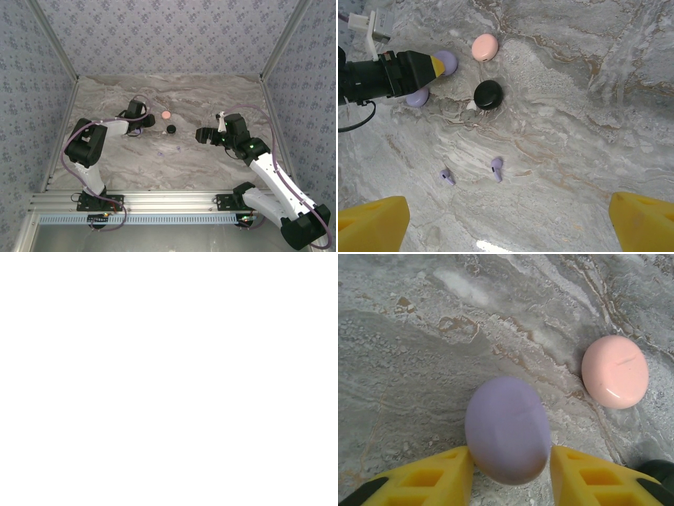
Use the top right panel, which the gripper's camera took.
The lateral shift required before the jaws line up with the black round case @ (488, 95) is 3.1 centimetres left.
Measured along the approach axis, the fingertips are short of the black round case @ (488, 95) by 23.8 centimetres.
